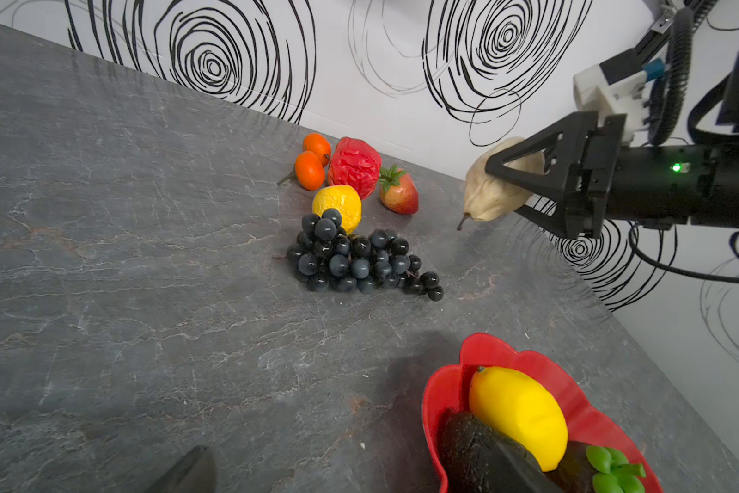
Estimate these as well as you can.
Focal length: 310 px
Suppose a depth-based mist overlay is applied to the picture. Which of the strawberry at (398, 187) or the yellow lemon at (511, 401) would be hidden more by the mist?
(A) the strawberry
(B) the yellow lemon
(A)
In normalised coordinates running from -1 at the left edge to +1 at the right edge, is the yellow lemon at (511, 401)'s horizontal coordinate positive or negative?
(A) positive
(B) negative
(A)
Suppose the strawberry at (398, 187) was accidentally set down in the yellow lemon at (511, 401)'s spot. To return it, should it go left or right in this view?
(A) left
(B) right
(A)
